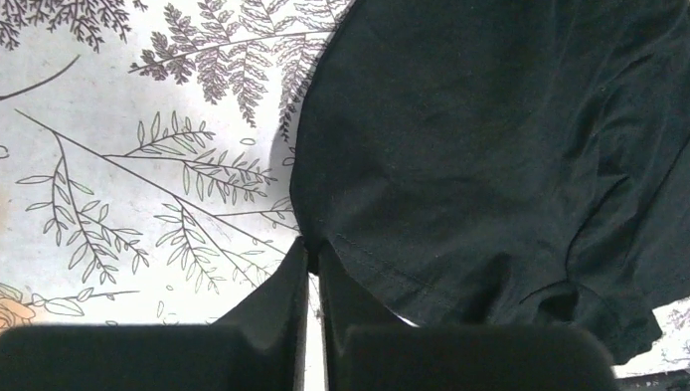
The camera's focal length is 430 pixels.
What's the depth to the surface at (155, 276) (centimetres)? 14.5
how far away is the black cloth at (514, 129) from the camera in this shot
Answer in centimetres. 18.8
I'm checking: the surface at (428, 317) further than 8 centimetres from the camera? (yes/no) yes
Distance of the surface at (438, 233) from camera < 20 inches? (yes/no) yes
